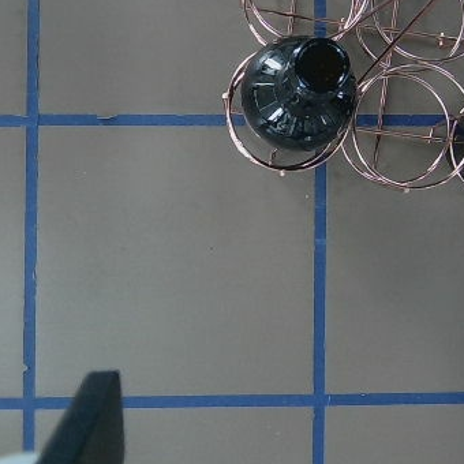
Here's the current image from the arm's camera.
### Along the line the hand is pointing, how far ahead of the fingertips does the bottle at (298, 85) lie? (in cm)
Looks like 13.5 centimeters.

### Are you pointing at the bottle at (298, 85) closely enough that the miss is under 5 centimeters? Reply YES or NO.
NO

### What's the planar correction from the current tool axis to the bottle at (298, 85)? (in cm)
Move 0.3 centimeters to the right and 7.5 centimeters up.

